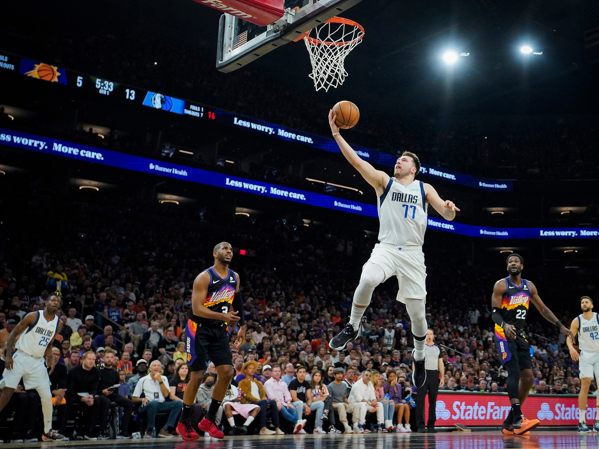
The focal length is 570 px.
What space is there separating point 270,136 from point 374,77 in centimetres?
1139

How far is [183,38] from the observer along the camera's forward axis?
29540 millimetres

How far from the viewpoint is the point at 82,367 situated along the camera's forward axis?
28.3ft

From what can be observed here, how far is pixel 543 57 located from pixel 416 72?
22.4 ft

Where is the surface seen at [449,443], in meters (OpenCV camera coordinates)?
(1.37, 2.01, 5.19)

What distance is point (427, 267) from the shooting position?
1230 inches

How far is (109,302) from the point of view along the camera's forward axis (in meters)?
15.3

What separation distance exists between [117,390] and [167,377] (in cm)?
116

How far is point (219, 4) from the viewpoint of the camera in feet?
21.1

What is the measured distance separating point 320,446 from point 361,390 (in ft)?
21.0

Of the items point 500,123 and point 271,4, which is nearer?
point 271,4

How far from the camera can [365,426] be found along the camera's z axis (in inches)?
444

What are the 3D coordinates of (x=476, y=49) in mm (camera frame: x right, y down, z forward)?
(8989, -8887, 28757)

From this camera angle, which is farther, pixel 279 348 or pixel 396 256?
pixel 279 348

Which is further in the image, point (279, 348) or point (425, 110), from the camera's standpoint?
point (425, 110)

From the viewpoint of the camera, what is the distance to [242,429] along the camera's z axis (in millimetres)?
9512

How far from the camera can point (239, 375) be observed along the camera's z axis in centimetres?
1029

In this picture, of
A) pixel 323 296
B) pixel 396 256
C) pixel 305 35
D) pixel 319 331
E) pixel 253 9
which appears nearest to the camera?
pixel 396 256

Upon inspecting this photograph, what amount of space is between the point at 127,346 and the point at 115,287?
581 centimetres

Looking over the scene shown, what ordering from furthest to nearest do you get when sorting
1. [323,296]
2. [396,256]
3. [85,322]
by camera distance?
[323,296]
[85,322]
[396,256]

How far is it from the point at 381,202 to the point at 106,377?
5698mm

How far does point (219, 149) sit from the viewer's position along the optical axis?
97.9ft

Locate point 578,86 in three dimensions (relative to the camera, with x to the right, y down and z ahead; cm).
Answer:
(1619, -801, 3276)
